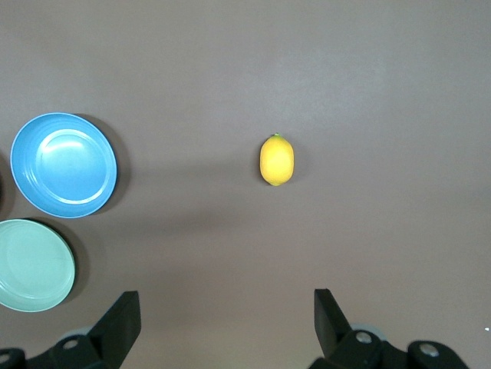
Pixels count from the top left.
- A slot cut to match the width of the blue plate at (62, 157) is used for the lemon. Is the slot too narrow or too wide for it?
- too wide
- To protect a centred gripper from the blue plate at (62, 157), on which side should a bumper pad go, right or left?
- left
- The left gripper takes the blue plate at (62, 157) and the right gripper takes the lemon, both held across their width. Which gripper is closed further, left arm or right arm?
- right arm
